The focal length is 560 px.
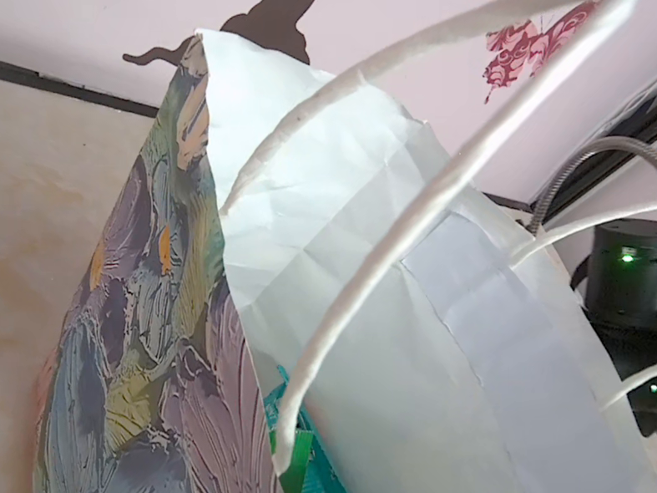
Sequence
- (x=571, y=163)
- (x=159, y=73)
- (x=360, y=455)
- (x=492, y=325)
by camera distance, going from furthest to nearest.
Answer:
(x=571, y=163)
(x=159, y=73)
(x=360, y=455)
(x=492, y=325)

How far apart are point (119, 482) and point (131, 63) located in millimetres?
452

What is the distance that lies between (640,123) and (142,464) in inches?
36.19

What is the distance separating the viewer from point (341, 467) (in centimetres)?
29.0

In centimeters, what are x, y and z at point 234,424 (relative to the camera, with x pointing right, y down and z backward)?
(-2.4, 4.2, -14.0)

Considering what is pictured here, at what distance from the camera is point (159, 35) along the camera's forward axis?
21.47 inches

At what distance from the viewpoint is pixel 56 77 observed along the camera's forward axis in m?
0.53

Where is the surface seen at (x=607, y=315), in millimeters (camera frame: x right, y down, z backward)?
(191, 46, -419)

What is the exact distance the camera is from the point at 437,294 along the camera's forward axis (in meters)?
0.26

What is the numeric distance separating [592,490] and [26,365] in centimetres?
32.7

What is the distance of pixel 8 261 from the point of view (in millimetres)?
386

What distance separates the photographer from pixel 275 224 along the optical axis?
285mm

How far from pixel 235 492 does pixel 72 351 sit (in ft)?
0.52

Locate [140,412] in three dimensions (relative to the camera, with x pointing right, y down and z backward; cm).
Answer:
(-6.8, 5.6, -19.5)

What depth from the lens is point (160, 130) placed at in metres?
0.21

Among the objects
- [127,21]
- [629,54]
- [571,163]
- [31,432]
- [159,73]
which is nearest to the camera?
[31,432]

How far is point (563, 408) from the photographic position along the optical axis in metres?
0.22

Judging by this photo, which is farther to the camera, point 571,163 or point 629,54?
point 571,163

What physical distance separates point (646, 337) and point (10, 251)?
45.0cm

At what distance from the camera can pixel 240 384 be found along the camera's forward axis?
140mm

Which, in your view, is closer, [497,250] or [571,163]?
[497,250]

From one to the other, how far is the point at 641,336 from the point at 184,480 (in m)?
0.35

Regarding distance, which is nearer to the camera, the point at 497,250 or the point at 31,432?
the point at 497,250
